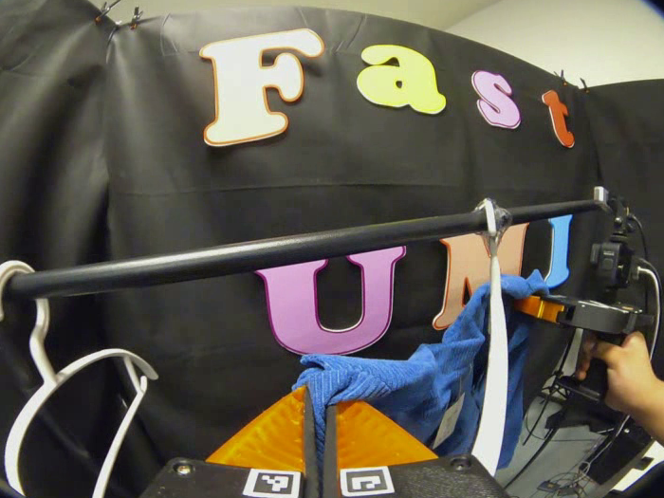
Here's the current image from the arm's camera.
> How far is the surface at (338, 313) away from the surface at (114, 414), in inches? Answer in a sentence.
The estimated distance from the surface at (114, 414) to the surface at (338, 313) is 20.6 in.
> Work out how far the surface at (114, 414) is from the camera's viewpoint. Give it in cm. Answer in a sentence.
The camera is separated from the surface at (114, 414) by 38.9 cm.
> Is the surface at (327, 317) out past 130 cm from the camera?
No.
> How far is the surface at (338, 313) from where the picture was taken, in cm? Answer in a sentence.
From the lens, the surface at (338, 313) is about 59.6 cm away.
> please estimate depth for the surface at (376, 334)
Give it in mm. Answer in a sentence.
Looking through the camera, the surface at (376, 334) is about 623 mm away.
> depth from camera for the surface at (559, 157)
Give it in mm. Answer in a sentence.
The distance from the camera to the surface at (559, 157) is 789 mm.
